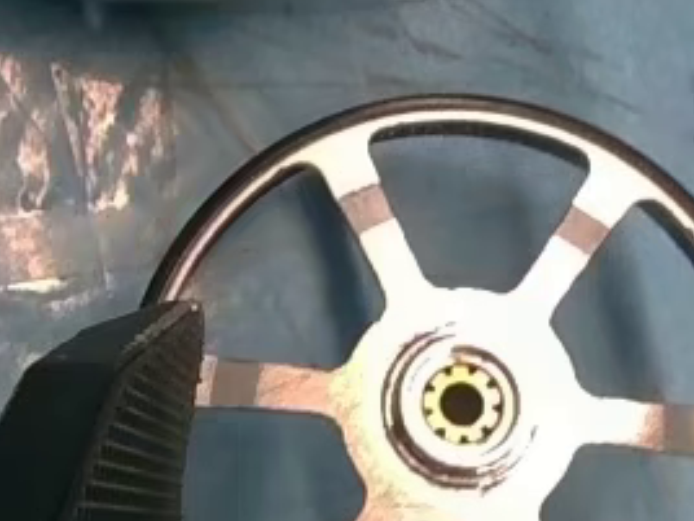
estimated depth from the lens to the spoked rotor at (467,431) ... 0.132 meters
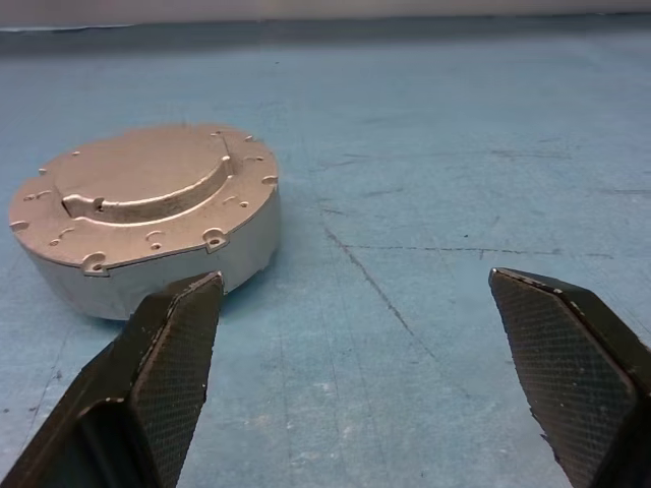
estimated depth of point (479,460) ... 0.108 meters
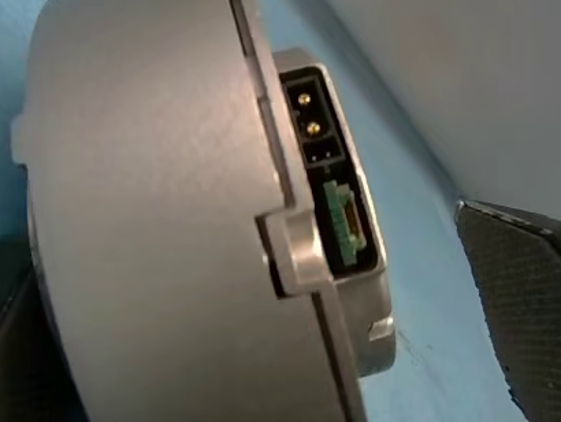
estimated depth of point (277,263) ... 0.065 meters
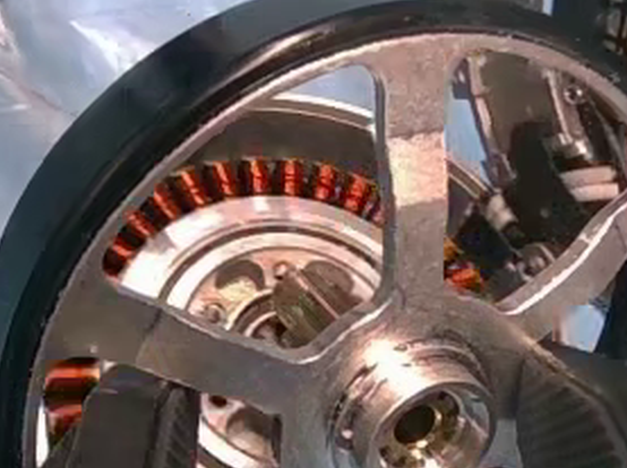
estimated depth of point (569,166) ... 0.133 meters
